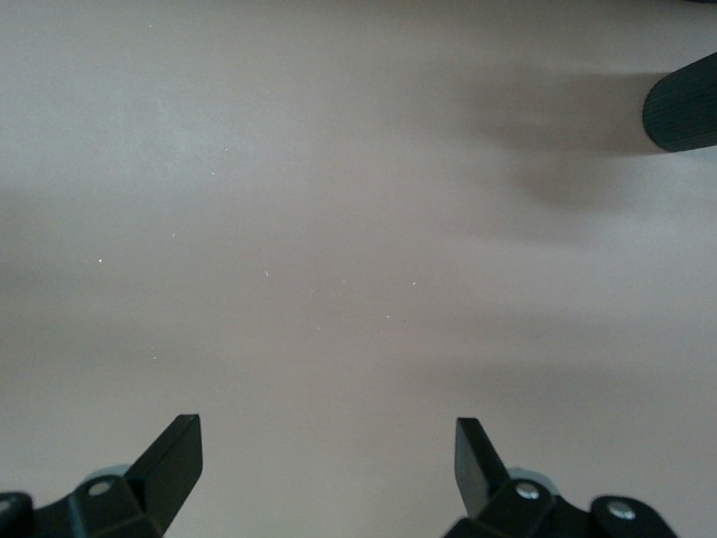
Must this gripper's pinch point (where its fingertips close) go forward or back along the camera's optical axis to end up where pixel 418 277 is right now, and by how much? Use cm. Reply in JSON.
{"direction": "forward", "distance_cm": 40.0}

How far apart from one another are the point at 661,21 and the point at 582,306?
1.162 ft

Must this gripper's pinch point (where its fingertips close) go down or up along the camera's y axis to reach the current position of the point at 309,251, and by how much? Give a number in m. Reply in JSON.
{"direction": "up", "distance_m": 0.084}

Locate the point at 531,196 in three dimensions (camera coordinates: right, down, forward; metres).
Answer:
(0.215, -0.094, 0.546)

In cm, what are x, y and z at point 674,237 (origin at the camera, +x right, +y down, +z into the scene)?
(40.1, -4.3, 55.0)

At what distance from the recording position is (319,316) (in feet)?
1.885

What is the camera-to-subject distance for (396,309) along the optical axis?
571 mm

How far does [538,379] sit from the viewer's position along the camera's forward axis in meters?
0.581

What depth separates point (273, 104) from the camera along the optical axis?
53.5 cm

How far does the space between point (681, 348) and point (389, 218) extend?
426mm

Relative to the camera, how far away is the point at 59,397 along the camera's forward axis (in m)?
0.599

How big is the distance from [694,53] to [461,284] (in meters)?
0.391

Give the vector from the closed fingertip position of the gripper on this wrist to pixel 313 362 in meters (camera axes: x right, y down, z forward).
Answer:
(-0.054, 0.064, 0.420)

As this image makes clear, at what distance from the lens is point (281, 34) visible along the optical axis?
523 millimetres

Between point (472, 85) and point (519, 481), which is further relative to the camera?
point (472, 85)

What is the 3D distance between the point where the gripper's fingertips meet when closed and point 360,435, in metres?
0.466

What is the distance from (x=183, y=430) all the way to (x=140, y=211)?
49.8cm

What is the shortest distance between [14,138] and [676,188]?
2.762ft

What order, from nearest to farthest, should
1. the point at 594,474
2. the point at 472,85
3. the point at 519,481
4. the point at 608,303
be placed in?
the point at 519,481 → the point at 472,85 → the point at 608,303 → the point at 594,474

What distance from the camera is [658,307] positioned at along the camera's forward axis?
564mm

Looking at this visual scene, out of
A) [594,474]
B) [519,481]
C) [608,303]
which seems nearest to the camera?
[519,481]

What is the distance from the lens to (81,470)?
0.615 metres

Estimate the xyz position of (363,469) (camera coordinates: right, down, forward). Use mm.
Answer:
(3, 278, 606)

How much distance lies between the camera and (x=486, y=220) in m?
0.551

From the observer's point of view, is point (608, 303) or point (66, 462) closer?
point (608, 303)

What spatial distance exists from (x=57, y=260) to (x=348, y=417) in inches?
17.42
